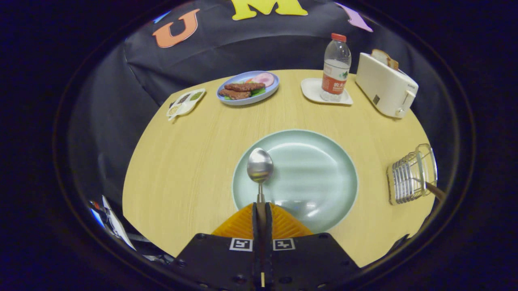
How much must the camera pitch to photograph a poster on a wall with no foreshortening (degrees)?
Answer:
57
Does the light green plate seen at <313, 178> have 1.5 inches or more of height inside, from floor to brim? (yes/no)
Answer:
no
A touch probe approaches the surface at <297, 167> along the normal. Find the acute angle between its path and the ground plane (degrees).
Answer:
88
